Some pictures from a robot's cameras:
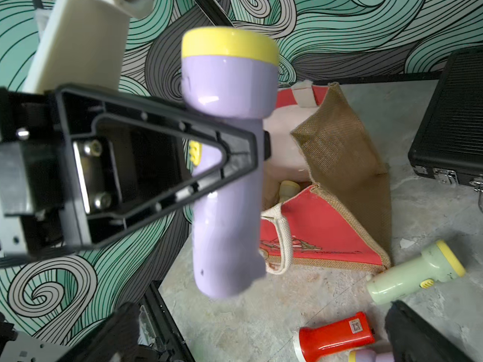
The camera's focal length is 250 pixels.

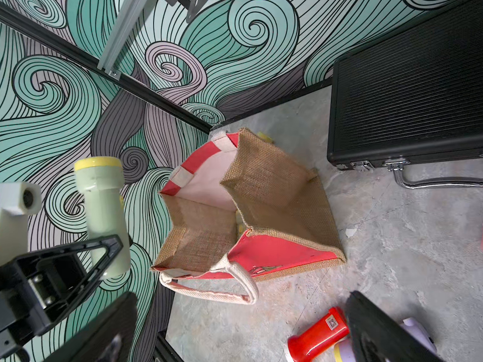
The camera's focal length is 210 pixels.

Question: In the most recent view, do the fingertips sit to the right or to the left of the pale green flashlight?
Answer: right

